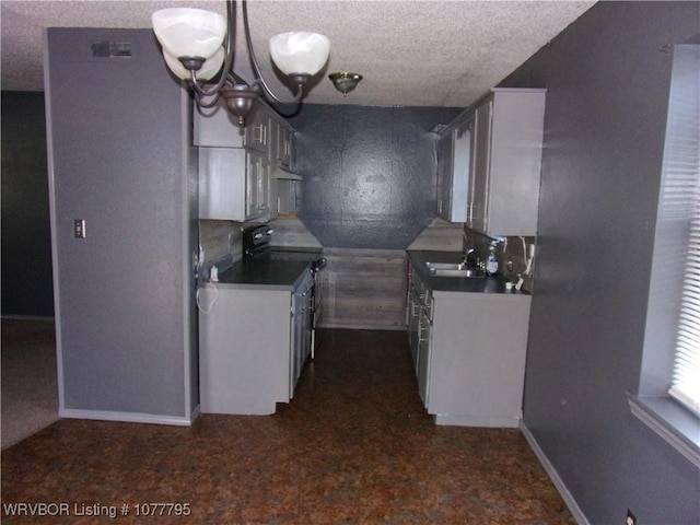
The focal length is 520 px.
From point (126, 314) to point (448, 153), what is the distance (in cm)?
311

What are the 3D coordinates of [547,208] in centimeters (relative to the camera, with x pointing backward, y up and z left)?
(-314, 33, -119)

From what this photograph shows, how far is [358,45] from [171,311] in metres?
2.08

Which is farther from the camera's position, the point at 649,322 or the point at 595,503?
the point at 595,503

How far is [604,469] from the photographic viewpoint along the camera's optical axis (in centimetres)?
226

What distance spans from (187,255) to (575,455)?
2.50 metres

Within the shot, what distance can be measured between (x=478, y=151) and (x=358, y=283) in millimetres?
2629

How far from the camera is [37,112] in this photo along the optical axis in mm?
5668

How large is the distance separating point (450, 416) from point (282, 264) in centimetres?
197

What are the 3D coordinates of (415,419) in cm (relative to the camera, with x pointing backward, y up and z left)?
(-364, -110, -46)

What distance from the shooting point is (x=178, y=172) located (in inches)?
128

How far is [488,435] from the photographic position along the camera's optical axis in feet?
11.3

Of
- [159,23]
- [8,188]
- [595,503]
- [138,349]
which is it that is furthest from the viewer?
[8,188]

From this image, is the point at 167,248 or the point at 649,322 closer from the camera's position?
the point at 649,322

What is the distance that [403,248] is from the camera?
19.4ft

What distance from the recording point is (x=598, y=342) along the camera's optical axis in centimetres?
237

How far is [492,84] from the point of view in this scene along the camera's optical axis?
174 inches

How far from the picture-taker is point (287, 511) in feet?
8.39

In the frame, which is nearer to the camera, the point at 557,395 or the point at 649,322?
the point at 649,322

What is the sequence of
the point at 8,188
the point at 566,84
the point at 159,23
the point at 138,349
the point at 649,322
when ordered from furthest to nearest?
the point at 8,188, the point at 138,349, the point at 566,84, the point at 649,322, the point at 159,23

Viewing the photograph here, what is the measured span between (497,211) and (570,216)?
1.99 ft

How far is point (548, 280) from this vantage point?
308cm

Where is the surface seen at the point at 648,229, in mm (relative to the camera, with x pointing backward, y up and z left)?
(-1957, 126, -1123)
